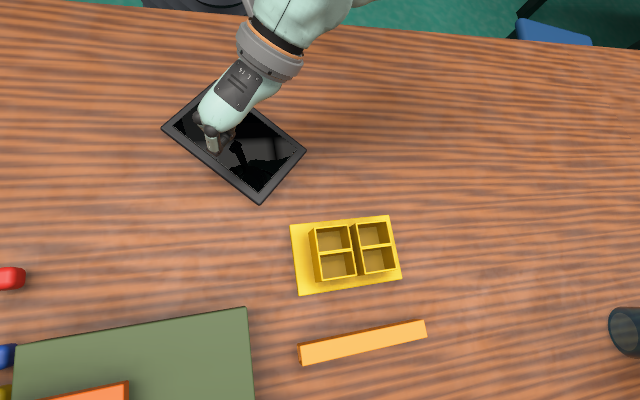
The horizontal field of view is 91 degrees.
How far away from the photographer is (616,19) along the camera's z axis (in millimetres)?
2335

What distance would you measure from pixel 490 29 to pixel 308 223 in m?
2.108

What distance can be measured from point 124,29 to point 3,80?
17.0 centimetres

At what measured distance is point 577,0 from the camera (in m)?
2.275

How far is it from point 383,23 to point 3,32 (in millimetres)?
1667

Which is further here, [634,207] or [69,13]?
[634,207]

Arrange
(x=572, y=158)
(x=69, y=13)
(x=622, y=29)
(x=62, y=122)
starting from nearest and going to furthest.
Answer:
(x=62, y=122)
(x=69, y=13)
(x=572, y=158)
(x=622, y=29)

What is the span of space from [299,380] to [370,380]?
0.098 meters

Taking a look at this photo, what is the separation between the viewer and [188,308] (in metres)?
0.397

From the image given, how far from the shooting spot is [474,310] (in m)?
0.496

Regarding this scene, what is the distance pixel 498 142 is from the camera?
612mm

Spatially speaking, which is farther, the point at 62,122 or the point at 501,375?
the point at 501,375

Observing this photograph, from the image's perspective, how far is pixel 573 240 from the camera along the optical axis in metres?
0.589

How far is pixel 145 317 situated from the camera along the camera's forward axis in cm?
38.2

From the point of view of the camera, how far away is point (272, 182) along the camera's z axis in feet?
1.522

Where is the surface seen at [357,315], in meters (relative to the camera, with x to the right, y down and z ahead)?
(0.053, 0.163, 0.448)

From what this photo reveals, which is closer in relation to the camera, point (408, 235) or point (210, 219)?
point (210, 219)

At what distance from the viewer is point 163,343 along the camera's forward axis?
337 millimetres

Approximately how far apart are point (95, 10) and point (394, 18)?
1640 mm

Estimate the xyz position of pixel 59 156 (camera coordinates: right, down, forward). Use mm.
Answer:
(-337, -56, 409)

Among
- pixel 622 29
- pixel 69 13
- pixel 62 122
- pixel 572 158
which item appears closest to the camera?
pixel 62 122

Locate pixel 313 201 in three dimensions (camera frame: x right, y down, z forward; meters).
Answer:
(-0.010, 0.002, 0.480)

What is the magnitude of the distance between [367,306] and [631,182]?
66.6cm
